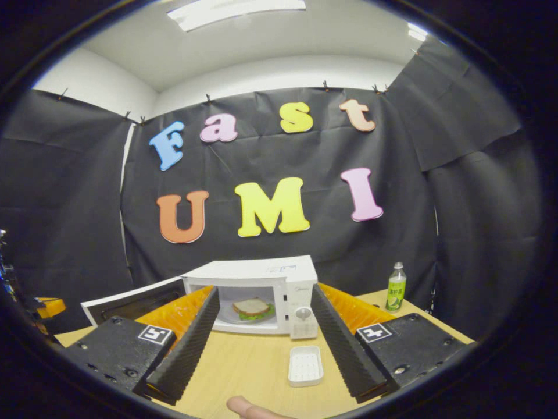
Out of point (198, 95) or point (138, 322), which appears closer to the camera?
point (138, 322)

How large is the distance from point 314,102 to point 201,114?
0.732 m

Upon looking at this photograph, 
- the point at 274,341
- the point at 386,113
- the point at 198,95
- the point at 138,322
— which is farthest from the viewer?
the point at 198,95

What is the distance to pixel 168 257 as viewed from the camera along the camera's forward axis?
33.09 inches

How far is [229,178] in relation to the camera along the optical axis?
0.966 meters

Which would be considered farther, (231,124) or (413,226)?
(231,124)

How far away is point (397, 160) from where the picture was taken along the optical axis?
2.926ft

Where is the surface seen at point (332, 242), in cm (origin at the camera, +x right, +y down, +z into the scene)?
(26.6, 18.3, 87.4)

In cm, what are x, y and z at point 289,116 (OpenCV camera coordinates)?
(7.7, -64.2, 100.2)

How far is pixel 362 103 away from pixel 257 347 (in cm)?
152.1

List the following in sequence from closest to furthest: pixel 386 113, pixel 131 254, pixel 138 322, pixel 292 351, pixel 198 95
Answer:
pixel 138 322 → pixel 292 351 → pixel 131 254 → pixel 386 113 → pixel 198 95

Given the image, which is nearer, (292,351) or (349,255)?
(292,351)

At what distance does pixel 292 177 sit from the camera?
955 mm

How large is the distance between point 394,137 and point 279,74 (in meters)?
1.370

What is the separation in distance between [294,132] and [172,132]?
0.763 m

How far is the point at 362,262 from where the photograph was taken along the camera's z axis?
0.843 meters

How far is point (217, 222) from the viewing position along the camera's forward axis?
926 millimetres

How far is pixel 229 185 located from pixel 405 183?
0.983 meters

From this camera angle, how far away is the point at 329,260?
2.837ft

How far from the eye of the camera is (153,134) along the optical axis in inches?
36.52

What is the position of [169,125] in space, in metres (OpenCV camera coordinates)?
(-0.705, -0.644, 0.957)

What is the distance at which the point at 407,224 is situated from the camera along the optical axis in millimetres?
828

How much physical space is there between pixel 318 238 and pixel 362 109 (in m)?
0.974
